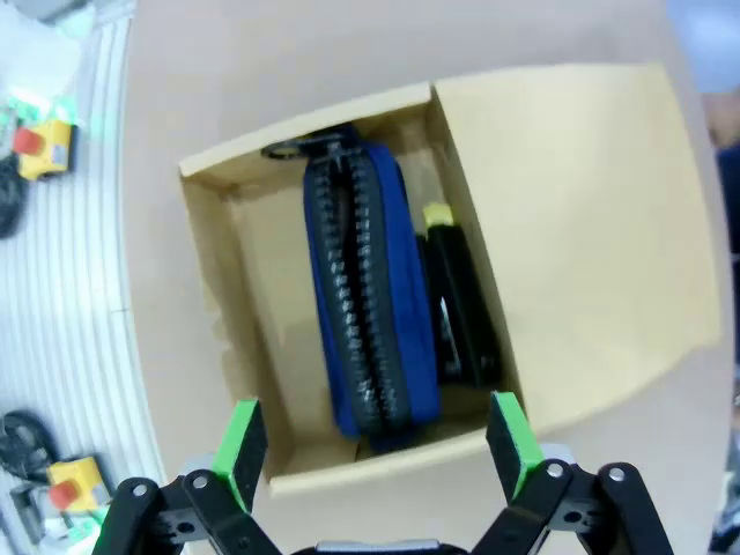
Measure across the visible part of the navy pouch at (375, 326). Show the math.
Physical size ≈ 19.6 cm
Opposite edges: (324, 132), (404, 431)
Size in pixels = √((404 - 324)² + (431 - 132)²) = 310 px
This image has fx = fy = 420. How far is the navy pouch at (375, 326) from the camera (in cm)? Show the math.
Depth = focal length × physical size / size in pixels = 420 × 19.6 / 310 = 26.6 cm
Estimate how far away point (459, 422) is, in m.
0.29
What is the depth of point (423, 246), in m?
0.31
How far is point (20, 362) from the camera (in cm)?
51.7
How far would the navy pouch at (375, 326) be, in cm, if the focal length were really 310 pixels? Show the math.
Depth = focal length × physical size / size in pixels = 310 × 19.6 / 310 = 19.6 cm
